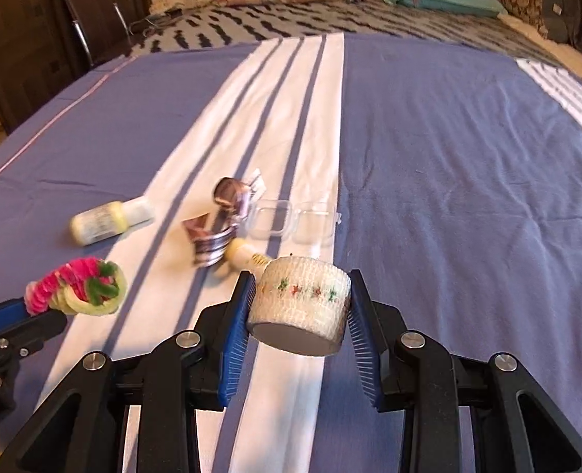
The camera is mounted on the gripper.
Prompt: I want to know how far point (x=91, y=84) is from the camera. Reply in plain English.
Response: Roughly 61.7 centimeters.

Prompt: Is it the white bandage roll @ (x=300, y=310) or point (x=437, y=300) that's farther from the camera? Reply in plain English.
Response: That's point (x=437, y=300).

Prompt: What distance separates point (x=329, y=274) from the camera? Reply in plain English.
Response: Approximately 10.5 centimeters.

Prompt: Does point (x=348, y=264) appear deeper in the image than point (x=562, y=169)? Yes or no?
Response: No

